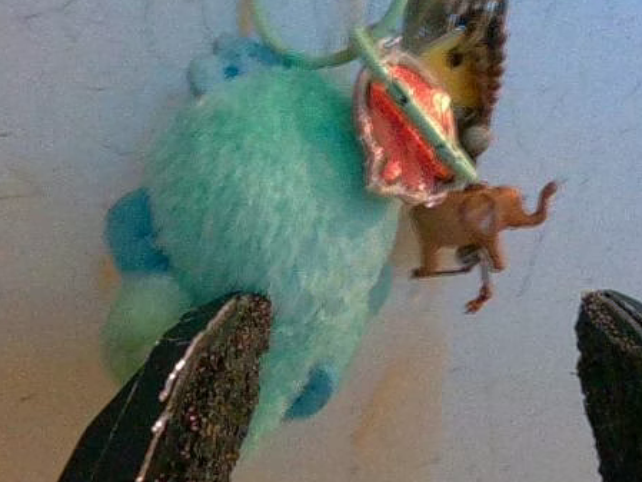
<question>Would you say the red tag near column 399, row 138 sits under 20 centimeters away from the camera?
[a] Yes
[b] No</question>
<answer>a</answer>
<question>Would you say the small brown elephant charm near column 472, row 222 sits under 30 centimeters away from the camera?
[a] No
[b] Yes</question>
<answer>b</answer>
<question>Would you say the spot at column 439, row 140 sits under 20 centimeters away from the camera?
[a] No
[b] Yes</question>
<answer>b</answer>
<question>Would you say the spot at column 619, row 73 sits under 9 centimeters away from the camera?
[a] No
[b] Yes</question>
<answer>a</answer>
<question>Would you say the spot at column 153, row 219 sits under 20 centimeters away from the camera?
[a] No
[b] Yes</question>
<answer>b</answer>
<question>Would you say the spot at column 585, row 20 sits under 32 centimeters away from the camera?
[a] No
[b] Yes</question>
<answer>b</answer>
